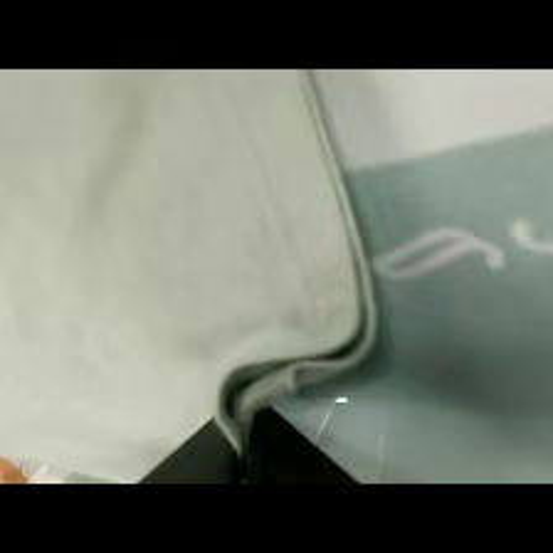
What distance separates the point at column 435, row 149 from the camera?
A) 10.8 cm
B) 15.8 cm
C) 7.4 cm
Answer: A
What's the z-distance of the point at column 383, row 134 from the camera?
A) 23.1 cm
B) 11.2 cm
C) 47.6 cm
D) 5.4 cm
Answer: B
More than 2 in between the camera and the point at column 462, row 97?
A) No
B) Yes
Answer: B
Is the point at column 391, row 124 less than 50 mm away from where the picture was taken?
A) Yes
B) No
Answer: B
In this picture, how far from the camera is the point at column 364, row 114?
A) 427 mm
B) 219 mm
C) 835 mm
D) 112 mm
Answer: D
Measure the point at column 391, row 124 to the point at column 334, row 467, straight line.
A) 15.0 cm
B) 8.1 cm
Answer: B
